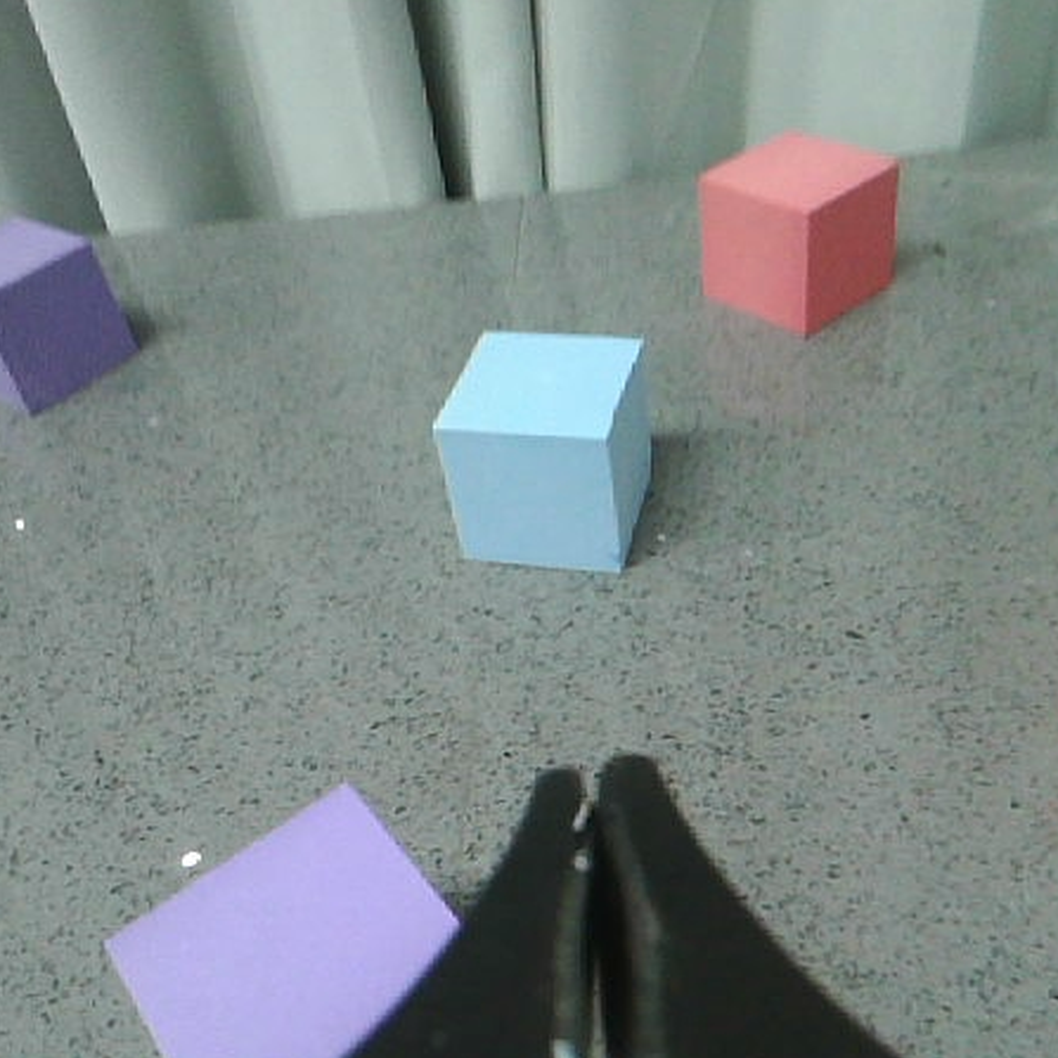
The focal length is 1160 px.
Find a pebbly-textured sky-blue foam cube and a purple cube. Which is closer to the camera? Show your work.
Pebbly-textured sky-blue foam cube: pixel (543, 429), depth: about 37.7 cm
Purple cube: pixel (17, 299), depth: about 50.3 cm
Comparison: 37.7 < 50.3
Closer: pebbly-textured sky-blue foam cube
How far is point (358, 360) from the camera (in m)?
0.535
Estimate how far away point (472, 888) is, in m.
0.321
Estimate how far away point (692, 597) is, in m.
0.397
